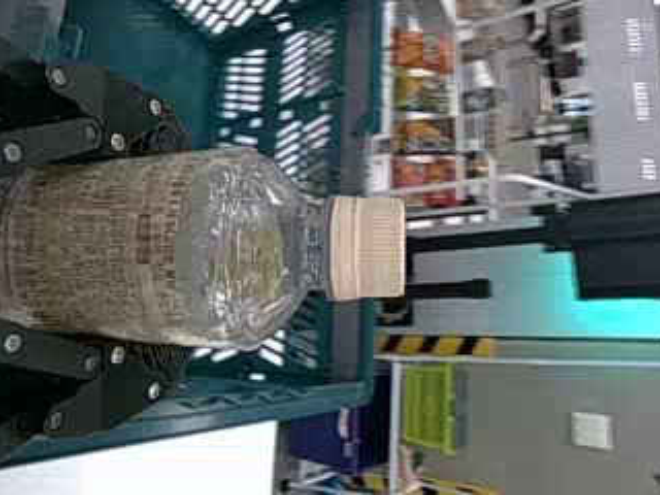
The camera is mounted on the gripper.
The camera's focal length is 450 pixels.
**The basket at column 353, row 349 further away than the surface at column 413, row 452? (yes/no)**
No.

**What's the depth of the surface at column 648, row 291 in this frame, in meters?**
1.191

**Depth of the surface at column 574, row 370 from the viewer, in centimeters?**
178.1

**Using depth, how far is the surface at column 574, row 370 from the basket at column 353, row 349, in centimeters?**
174.2

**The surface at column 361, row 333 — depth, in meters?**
0.406

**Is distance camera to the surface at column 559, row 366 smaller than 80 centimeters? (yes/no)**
No.

